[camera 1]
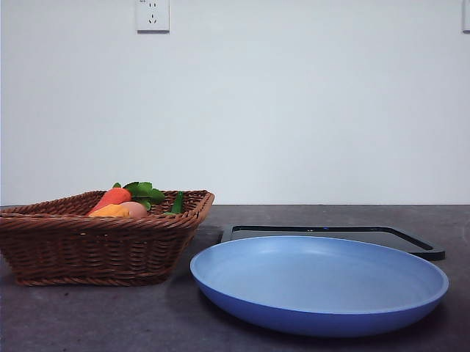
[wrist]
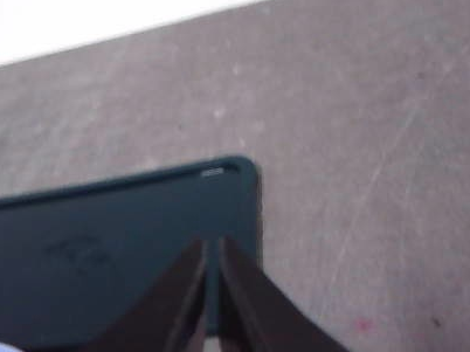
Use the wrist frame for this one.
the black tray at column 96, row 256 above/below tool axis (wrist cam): Down 16.0 cm
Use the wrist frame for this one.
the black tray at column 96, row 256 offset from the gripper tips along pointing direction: 22.6 cm
